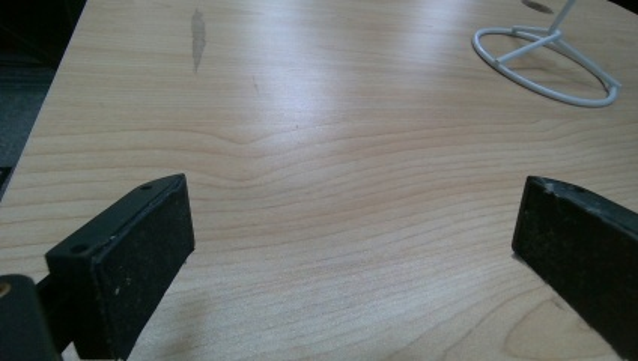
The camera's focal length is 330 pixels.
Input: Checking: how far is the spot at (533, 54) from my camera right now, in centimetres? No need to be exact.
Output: About 33 centimetres from the camera.
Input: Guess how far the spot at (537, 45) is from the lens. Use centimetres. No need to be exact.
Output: I'd say 29 centimetres.
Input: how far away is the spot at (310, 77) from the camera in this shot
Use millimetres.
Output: Maybe 219 millimetres.
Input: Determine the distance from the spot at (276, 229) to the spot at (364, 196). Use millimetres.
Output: Approximately 47 millimetres.
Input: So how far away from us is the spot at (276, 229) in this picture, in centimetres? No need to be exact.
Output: Estimated at 14 centimetres.
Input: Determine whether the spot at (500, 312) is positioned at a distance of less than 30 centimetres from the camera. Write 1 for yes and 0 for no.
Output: 1
